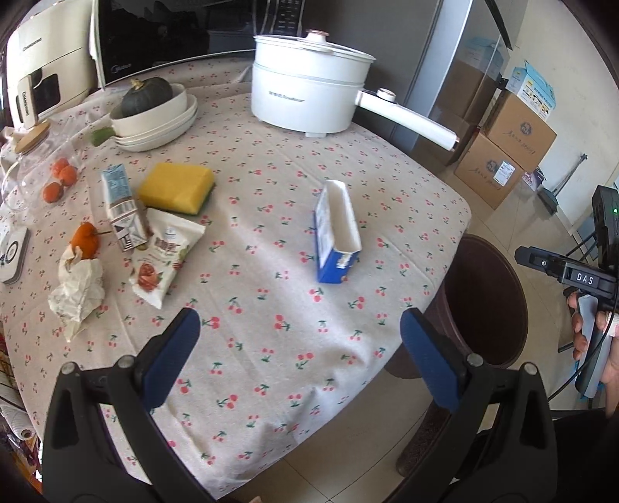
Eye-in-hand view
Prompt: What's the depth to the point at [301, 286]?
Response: Approximately 23.2 centimetres.

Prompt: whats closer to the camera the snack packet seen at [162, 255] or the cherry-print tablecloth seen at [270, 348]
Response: The nearer one is the cherry-print tablecloth.

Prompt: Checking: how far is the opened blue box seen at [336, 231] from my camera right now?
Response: About 20.6 centimetres from the camera.

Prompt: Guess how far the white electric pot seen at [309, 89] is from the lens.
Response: I'd say 33.4 centimetres.

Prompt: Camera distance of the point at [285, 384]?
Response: About 17.7 centimetres from the camera.

